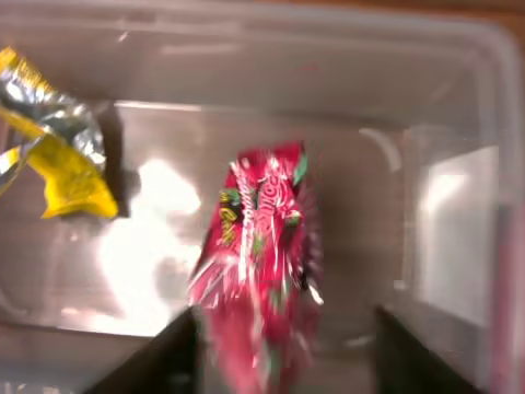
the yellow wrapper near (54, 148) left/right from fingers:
left: 14.4 cm
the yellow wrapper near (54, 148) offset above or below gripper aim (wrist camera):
up: 0.4 cm
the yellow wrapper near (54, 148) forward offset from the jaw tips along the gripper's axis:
13.7 cm
